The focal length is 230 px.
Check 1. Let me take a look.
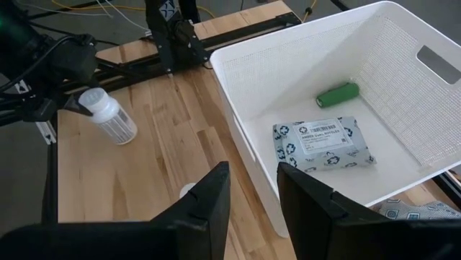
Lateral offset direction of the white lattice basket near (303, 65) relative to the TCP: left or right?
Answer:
right
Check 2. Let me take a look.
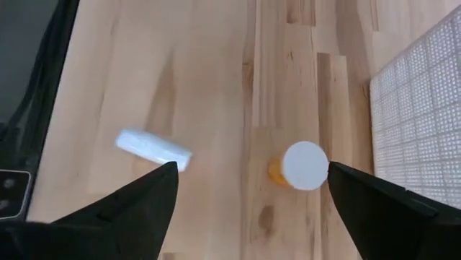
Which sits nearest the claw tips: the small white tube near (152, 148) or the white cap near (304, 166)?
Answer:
the white cap
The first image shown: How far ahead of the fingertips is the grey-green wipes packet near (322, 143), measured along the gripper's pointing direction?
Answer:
0.334 m
